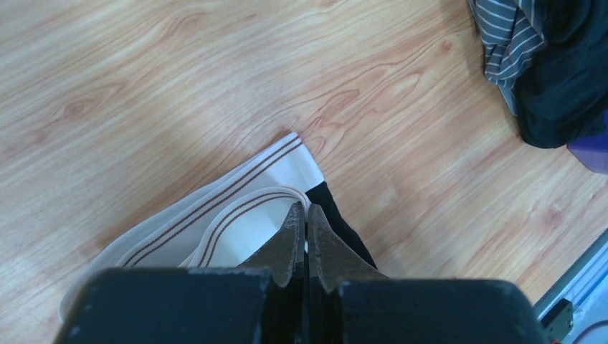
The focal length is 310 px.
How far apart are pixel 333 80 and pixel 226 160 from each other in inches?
3.12

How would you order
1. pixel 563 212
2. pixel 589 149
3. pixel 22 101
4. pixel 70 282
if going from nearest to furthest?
1. pixel 22 101
2. pixel 70 282
3. pixel 589 149
4. pixel 563 212

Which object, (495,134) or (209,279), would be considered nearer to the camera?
(209,279)

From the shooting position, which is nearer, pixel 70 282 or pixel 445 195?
pixel 70 282

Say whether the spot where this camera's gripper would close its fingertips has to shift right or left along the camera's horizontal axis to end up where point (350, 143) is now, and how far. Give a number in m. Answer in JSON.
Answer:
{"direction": "right", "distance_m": 0.028}

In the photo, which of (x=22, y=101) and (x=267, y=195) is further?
(x=267, y=195)

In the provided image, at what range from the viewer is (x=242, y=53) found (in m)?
0.161

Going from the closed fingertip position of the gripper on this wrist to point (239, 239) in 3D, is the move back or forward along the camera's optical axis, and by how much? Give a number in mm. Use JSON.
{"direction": "forward", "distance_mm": 31}

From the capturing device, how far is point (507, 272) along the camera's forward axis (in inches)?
13.71

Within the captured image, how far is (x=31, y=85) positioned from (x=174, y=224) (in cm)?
8.6

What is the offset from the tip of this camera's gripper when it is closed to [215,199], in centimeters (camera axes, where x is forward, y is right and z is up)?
(2.3, -5.1, 0.4)

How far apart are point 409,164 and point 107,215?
0.195 metres

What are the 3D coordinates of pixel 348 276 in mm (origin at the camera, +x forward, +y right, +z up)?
(72, 9, -24)

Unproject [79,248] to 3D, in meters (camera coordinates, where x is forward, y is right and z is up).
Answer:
(0.151, -0.114, -0.036)

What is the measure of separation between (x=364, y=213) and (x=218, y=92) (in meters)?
0.131

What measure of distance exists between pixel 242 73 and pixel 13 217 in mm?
124

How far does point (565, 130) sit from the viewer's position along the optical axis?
0.870 ft

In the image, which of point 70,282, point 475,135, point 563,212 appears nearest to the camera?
point 70,282

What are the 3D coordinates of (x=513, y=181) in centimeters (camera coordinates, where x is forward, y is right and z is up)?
(30.4, 20.1, -0.7)

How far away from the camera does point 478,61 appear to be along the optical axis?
0.238 m

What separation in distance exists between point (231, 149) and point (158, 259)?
0.234 ft

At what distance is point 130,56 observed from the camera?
139 millimetres

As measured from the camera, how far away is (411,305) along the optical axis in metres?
0.032

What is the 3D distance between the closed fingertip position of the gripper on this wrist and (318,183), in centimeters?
5.0

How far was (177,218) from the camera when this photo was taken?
165 mm

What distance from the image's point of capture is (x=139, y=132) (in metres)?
0.149

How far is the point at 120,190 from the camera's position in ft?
0.500
